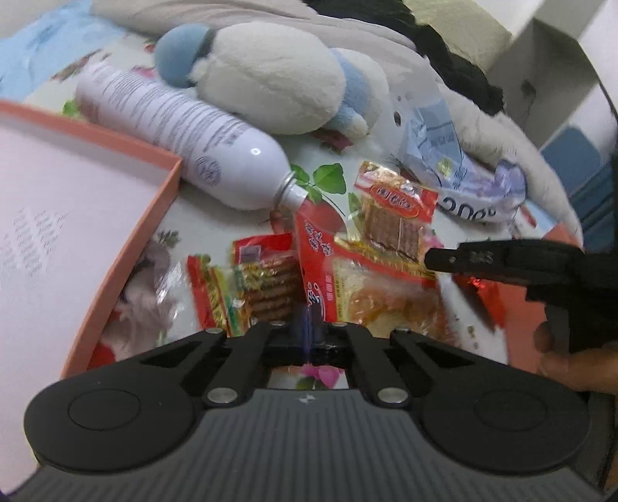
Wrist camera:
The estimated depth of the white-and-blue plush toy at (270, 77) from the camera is 18.8 cm.
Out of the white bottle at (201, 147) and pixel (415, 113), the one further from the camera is pixel (415, 113).
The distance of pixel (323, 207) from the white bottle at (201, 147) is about 12.0 cm.
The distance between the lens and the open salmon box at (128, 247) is 13.3 cm.
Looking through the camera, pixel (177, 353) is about 8.0 cm away.
